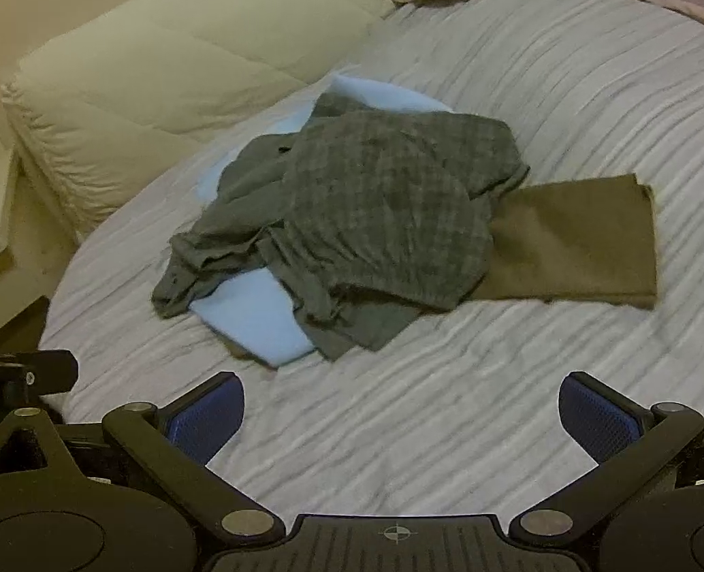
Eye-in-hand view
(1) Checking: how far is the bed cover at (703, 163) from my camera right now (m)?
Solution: Roughly 0.391m.
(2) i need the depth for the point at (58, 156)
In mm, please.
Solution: Roughly 742mm.
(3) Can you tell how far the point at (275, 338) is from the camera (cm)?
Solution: Roughly 46.2cm.
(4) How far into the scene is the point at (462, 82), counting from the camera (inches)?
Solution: Roughly 23.4in.
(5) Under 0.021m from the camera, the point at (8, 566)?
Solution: No.
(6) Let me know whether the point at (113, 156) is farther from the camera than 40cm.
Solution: Yes.
